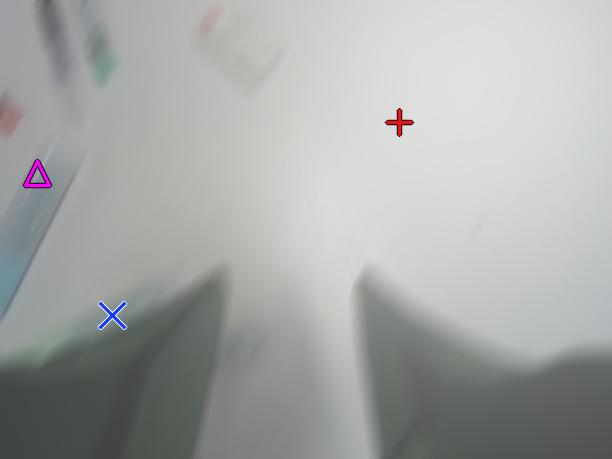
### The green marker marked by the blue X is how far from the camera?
0.251 m

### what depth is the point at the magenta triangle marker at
0.240 m

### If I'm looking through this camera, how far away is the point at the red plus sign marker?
0.277 m

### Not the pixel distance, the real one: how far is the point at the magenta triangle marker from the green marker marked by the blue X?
0.097 m

